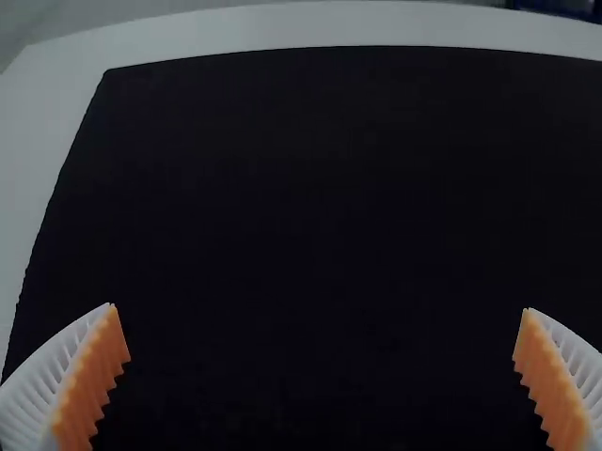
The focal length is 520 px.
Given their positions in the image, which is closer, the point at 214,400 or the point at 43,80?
the point at 214,400

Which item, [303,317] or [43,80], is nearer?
[303,317]

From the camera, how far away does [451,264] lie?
382 millimetres

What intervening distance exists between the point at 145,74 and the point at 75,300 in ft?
1.22

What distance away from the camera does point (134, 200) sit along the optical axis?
432 mm

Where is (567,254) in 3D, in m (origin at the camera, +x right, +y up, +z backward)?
(0.203, -0.016, -0.390)

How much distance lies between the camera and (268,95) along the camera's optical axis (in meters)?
0.56

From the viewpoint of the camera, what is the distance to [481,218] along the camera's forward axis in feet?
1.38

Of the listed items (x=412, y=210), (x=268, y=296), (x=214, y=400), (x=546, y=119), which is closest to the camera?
(x=214, y=400)

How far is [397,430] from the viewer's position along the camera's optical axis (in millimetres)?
286

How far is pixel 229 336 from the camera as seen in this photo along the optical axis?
0.33 m

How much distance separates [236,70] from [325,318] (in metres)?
0.39

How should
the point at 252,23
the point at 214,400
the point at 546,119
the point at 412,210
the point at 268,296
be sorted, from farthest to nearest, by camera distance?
1. the point at 252,23
2. the point at 546,119
3. the point at 412,210
4. the point at 268,296
5. the point at 214,400

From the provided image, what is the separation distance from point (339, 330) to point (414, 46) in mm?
485

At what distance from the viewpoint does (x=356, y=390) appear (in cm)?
30.6

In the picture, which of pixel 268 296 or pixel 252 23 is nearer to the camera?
pixel 268 296

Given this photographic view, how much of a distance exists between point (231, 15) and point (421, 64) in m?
0.37

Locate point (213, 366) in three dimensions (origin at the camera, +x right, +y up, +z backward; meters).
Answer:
(-0.071, -0.084, -0.316)

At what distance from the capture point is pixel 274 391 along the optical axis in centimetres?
30.5

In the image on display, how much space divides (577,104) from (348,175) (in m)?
0.35

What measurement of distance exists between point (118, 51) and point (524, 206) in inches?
24.70

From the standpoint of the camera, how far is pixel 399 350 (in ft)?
1.07

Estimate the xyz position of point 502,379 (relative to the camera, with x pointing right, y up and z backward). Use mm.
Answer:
(116, -94, -309)
